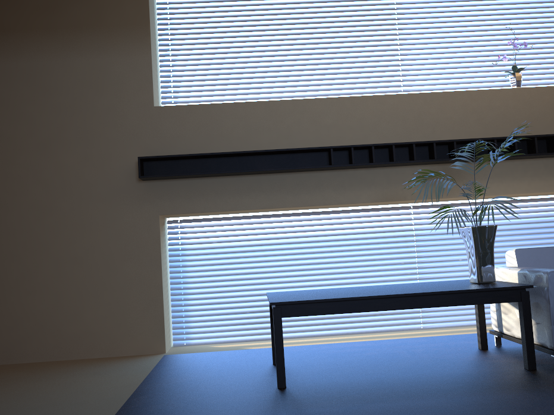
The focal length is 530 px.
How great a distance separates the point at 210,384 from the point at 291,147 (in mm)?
2609

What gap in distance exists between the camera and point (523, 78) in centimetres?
610

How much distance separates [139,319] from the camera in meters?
5.30

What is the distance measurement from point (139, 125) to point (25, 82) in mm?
1256

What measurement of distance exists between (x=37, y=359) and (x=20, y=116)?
2478 mm

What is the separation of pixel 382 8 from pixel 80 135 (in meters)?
3.63

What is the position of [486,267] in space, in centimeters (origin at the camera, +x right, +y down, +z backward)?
(164, 47, -416)

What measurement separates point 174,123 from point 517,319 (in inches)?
145

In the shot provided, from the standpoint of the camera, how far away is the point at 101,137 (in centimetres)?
543

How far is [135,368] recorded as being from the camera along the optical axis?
465 cm

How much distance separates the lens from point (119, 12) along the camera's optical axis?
18.2 feet

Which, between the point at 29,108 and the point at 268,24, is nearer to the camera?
the point at 29,108

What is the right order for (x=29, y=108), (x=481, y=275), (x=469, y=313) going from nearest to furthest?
(x=481, y=275), (x=29, y=108), (x=469, y=313)

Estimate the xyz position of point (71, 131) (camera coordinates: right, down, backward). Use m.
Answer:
(-2.12, -0.79, -5.42)

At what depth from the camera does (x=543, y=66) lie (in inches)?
241

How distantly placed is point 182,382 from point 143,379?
0.39 metres

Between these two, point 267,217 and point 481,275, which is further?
point 267,217

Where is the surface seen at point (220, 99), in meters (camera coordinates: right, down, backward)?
(-0.63, -1.20, -5.88)

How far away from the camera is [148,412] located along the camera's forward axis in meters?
3.29

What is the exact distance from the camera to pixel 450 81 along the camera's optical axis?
6.05 meters

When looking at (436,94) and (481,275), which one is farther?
(436,94)

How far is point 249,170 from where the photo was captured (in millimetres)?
5273

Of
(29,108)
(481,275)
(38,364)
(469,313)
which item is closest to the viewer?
(481,275)
